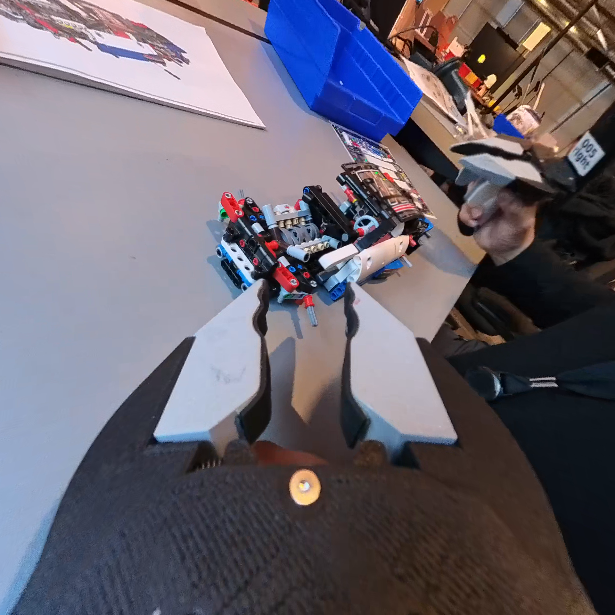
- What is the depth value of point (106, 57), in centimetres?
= 23.0
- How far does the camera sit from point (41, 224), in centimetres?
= 14.0
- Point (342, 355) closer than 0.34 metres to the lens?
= Yep
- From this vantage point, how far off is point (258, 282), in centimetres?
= 12.6
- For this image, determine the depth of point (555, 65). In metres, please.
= 4.726
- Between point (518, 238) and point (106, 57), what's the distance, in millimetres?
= 506
